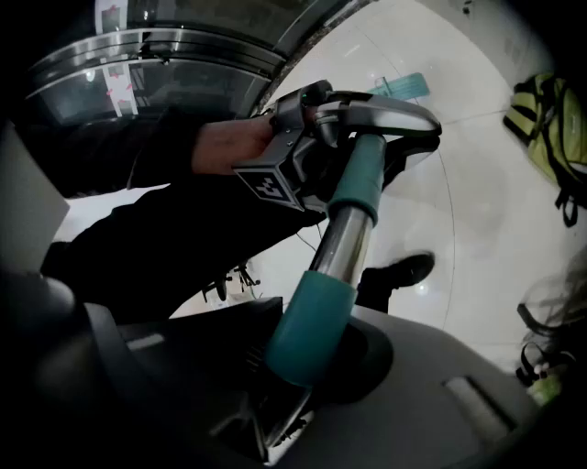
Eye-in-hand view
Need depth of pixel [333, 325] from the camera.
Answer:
61 millimeters
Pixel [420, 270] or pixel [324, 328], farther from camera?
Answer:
Pixel [420, 270]
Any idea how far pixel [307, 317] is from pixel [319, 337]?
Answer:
12 millimeters
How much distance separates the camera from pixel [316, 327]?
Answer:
60 millimeters
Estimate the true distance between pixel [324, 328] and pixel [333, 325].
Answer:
5 millimeters
